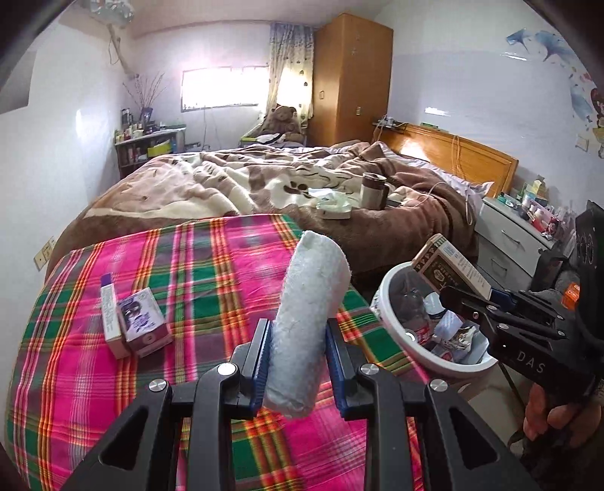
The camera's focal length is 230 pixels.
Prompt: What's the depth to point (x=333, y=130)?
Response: 1863 mm.

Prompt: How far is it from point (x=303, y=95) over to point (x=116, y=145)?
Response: 2036 mm.

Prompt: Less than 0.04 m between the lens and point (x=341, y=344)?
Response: Nope.

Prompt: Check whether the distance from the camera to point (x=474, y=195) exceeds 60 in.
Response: Nope.

